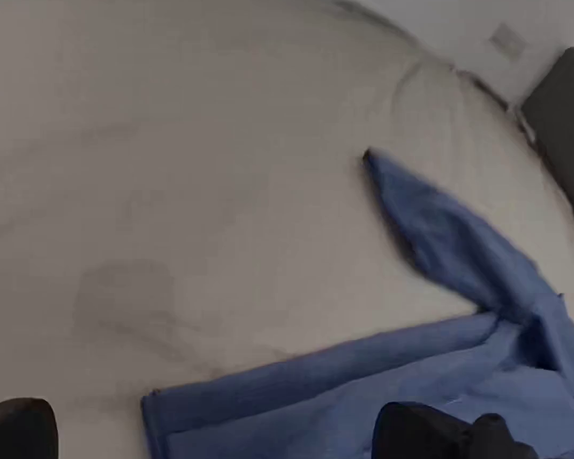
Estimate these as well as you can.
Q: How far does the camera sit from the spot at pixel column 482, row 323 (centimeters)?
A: ~24.0 cm
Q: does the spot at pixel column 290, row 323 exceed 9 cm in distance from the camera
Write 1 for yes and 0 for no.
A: 1
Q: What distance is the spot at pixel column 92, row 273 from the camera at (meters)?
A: ~0.135 m
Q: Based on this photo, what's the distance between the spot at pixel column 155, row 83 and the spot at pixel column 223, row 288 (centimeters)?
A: ~20.4 cm
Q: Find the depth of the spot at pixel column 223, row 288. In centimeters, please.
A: ~16.2 cm
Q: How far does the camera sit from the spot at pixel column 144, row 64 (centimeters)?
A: ~25.4 cm
